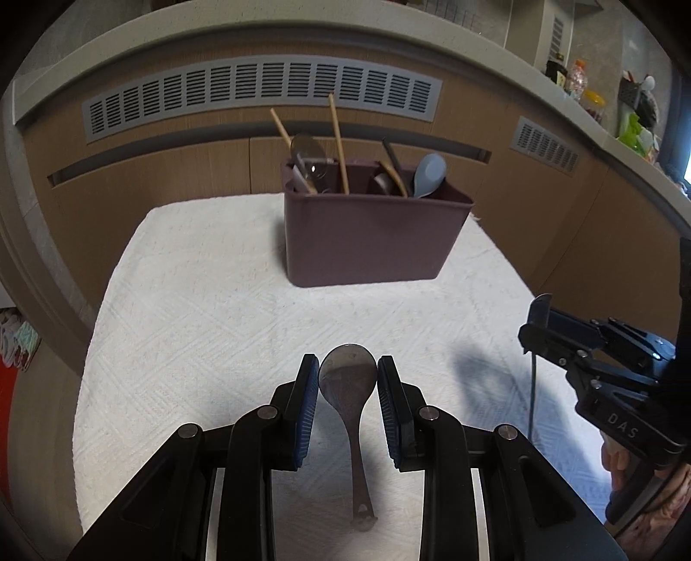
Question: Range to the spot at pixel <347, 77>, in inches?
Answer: Roughly 11.2 in from the viewpoint.

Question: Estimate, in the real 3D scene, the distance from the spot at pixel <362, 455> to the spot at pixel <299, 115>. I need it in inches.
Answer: About 16.1 in apart.

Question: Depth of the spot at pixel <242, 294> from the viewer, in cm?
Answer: I'd estimate 24.7 cm.

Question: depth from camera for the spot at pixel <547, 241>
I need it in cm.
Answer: Maybe 63.4 cm.

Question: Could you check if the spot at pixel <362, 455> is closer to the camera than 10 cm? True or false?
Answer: False

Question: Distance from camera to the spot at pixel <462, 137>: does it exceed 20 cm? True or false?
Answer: True

